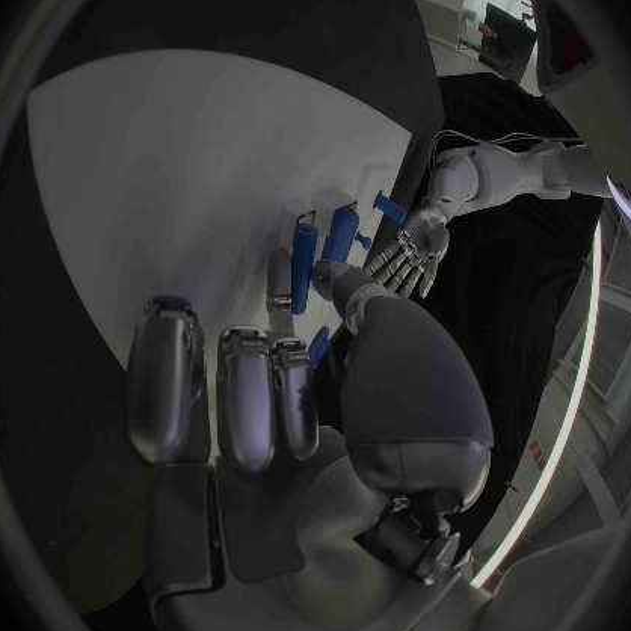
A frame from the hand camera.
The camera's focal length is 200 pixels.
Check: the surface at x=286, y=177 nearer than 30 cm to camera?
Yes.
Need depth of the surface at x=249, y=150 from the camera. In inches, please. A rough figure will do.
4 in or so.
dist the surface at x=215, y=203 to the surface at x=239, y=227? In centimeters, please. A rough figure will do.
It's about 2 cm.
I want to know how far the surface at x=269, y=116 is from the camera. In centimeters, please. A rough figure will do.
Approximately 9 cm.
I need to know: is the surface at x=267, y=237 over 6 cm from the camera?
Yes.
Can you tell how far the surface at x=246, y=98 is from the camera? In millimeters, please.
Somewhere near 72 mm.
